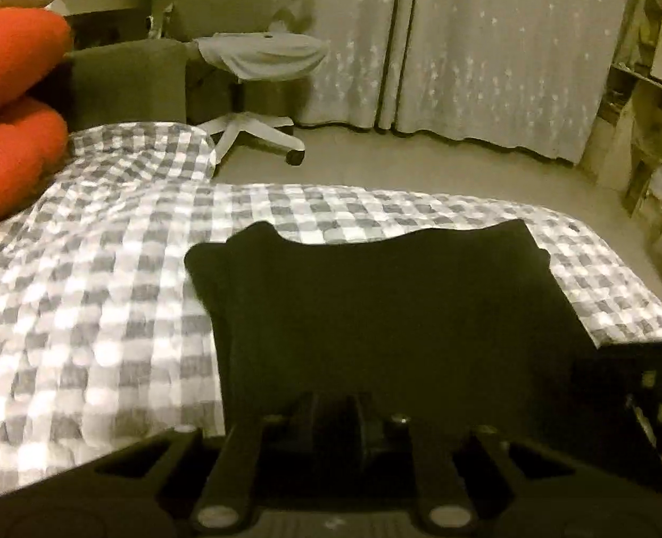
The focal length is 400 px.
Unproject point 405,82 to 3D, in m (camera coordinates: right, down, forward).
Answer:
(0.335, -0.856, 1.661)

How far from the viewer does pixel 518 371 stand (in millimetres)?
202

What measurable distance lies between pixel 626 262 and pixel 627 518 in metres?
1.609

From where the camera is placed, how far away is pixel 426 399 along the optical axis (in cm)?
18.6

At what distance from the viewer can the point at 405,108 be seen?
5.709ft

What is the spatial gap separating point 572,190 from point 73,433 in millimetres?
2094

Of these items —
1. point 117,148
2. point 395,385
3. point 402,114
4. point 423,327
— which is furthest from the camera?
point 402,114

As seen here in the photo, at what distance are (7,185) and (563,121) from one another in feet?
7.440

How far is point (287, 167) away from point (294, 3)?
788 mm

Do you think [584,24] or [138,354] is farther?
[584,24]

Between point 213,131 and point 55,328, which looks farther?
point 213,131

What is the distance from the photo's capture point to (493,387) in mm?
193

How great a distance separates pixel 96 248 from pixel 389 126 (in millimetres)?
1734

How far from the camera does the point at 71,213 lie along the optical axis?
0.333 meters

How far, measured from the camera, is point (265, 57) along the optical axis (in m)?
1.097

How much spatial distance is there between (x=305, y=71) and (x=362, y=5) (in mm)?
563

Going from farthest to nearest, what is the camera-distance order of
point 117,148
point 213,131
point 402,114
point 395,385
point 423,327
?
point 402,114, point 213,131, point 117,148, point 423,327, point 395,385

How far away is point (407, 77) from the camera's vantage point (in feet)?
5.408

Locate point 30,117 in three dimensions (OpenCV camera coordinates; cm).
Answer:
(-35.2, -19.0, 34.6)

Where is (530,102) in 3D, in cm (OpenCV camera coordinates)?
(100.2, -86.9, 172.1)

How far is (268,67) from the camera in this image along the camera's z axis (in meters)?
1.124

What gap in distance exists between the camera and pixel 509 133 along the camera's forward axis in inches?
71.78

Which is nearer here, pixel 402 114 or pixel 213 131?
pixel 213 131
